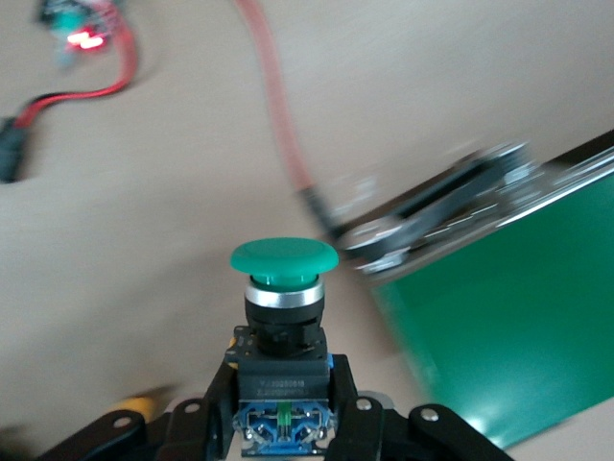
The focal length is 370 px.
> What distance is the surface at x=484, y=48 from the camera at, in centimeters? No need to be exact. Answer in JSON.
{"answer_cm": 24}
> What distance is the surface at x=336, y=279 from the camera at, in centimeters? No need to be exact. Answer in JSON.
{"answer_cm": 27}
> What distance is the surface at x=292, y=249 from the camera at, in centimeters? No need to be exact. Answer in JSON.
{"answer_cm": 14}
